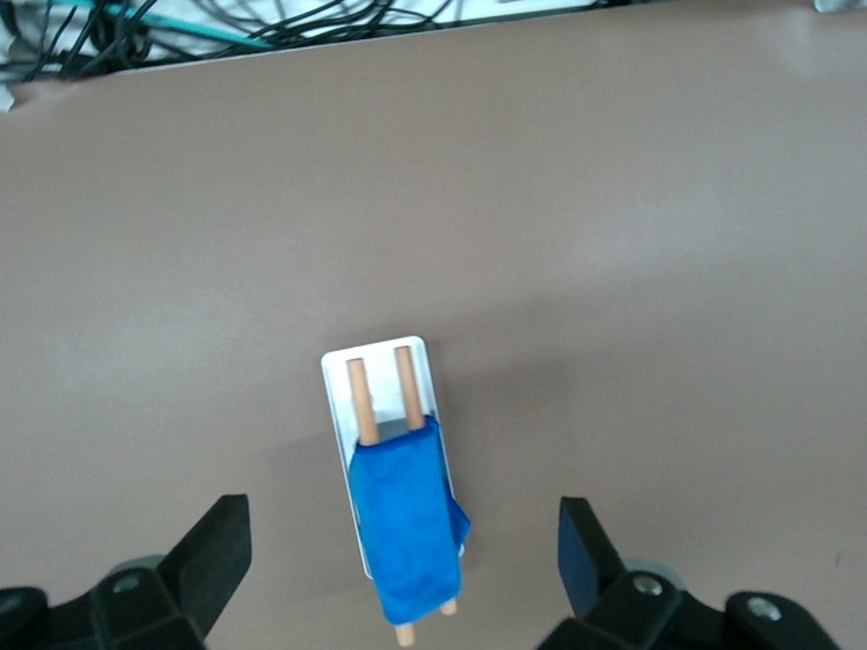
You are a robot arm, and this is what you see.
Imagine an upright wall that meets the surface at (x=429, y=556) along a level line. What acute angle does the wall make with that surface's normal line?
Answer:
24 degrees.
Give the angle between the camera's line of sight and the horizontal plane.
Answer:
82 degrees.
